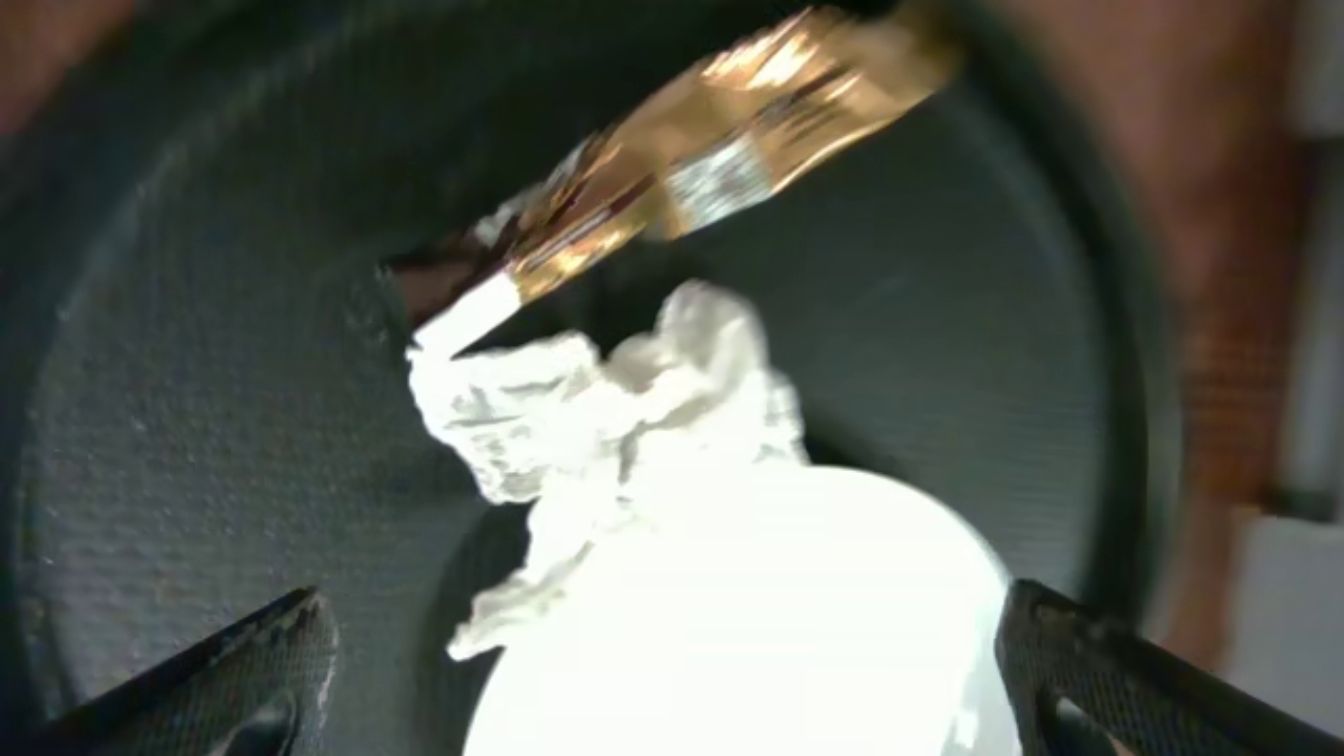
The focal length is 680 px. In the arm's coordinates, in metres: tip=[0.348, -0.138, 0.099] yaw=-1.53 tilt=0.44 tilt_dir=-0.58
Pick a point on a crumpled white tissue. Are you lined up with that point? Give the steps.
Crumpled white tissue: pixel (610, 421)
Where the gripper would land: (578, 470)
Offset right in the picture ≈ 0.009 m
Offset up in the picture ≈ 0.014 m
Picture right, in the arm's axes = (cos(yaw), sin(yaw)) = (cos(-1.53), sin(-1.53)) = (0.041, -0.999)
Picture up, in the arm's axes = (-sin(yaw), cos(yaw)) = (0.999, 0.041)
Move = offset right · picture right + offset up · picture up = 0.009 · (0.041, -0.999) + 0.014 · (0.999, 0.041) = (0.014, -0.008) m
New position = tip + move = (0.348, -0.138) + (0.014, -0.008) = (0.362, -0.146) m
Length of the move = √(0.014² + (-0.008)²) = 0.016 m
Lined up (within 0.02 m)? 0.016 < 0.02, so yes
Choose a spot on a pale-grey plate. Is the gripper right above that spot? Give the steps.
Pale-grey plate: pixel (733, 628)
Where the gripper would land: (578, 470)
Offset right in the picture ≈ 0.049 m
Offset up in the picture ≈ -0.055 m
Picture right, in the arm's axes = (cos(yaw), sin(yaw)) = (cos(-1.53), sin(-1.53)) = (0.041, -0.999)
Picture up, in the arm's axes = (-sin(yaw), cos(yaw)) = (0.999, 0.041)
Move = offset right · picture right + offset up · picture up = 0.049 · (0.041, -0.999) + (-0.055) · (0.999, 0.041) = (-0.053, -0.051) m
New position = tip + move = (0.348, -0.138) + (-0.053, -0.051) = (0.295, -0.189) m
Length of the move = √((-0.053)² + (-0.051)²) = 0.074 m
Lined up (within 0.02 m)? 0.074 ≥ 0.02, so no
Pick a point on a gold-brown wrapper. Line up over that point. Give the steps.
Gold-brown wrapper: pixel (694, 156)
Where the gripper would land: (578, 470)
Offset right in the picture ≈ 0.029 m
Offset up in the picture ≈ 0.083 m
Picture right, in the arm's axes = (cos(yaw), sin(yaw)) = (cos(-1.53), sin(-1.53)) = (0.041, -0.999)
Picture up, in the arm's axes = (-sin(yaw), cos(yaw)) = (0.999, 0.041)
Move = offset right · picture right + offset up · picture up = 0.029 · (0.041, -0.999) + 0.083 · (0.999, 0.041) = (0.084, -0.026) m
New position = tip + move = (0.348, -0.138) + (0.084, -0.026) = (0.432, -0.164) m
Length of the move = √(0.084² + (-0.026)²) = 0.088 m
Lined up before moving (within 0.02 m)? 0.088 ≥ 0.02, so no
